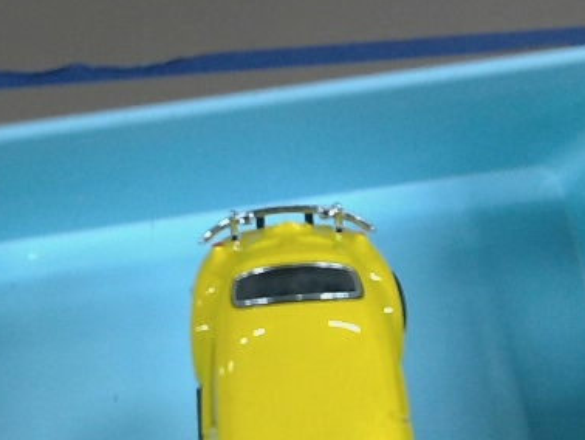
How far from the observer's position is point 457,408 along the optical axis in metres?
0.285

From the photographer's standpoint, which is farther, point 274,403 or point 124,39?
point 124,39

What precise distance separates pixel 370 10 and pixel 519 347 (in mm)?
159

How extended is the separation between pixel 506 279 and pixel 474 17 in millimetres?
119

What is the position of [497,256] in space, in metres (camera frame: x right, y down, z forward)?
(0.084, 0.015, 0.299)

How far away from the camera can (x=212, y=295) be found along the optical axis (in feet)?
0.464

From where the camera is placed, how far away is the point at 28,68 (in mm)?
307

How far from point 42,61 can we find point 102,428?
0.159 metres

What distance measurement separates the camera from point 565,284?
11.78 inches

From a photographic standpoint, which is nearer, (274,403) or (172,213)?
(274,403)

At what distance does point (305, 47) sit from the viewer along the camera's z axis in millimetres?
317

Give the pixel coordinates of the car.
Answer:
(304, 417)

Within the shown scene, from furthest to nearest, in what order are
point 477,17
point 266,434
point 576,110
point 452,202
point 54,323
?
point 477,17 → point 452,202 → point 54,323 → point 576,110 → point 266,434

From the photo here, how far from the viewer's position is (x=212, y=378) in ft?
0.445

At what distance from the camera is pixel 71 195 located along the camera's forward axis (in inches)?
10.10

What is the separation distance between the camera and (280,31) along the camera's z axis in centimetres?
31.8

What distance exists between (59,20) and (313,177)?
13.8 cm

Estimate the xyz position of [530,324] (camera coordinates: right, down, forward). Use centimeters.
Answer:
(9.5, 4.2, 29.4)
